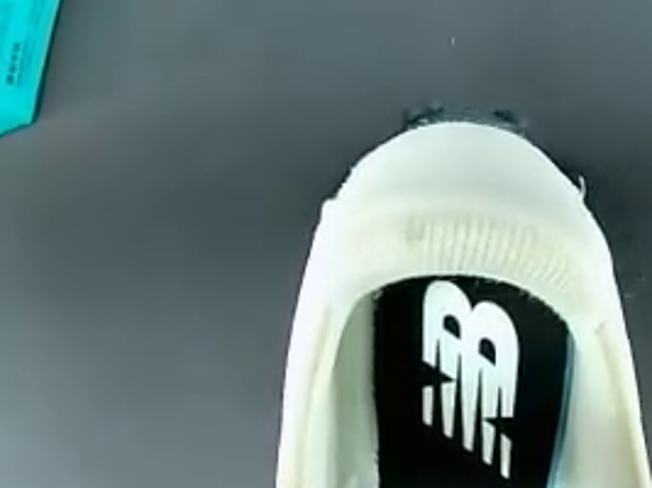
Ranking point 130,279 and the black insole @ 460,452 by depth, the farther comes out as point 130,279.
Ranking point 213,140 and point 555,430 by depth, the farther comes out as point 213,140.
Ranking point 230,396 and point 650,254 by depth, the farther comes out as point 230,396.
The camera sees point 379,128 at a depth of 18.5 centimetres.
